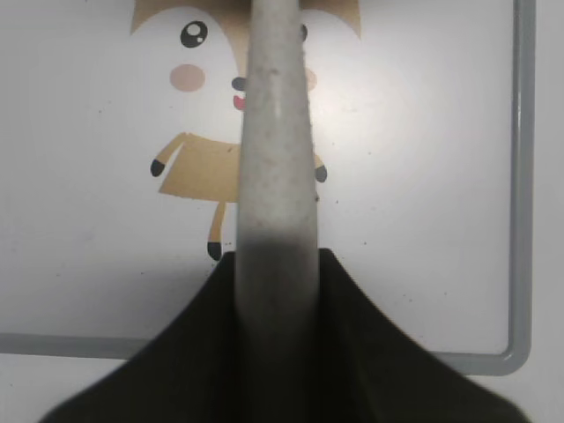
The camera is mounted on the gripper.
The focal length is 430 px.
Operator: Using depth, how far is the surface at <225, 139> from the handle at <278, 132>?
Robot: roughly 8.1 cm
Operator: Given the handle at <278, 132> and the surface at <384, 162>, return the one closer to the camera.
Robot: The handle at <278, 132>, by the look of it.
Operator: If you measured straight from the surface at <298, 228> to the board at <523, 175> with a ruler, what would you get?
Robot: It comes to 11.3 cm.
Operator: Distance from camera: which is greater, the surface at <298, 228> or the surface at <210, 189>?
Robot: That would be the surface at <210, 189>.
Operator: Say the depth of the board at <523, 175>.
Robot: Somewhere near 16.3 cm.
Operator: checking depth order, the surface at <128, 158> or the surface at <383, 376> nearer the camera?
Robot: I'd say the surface at <383, 376>.
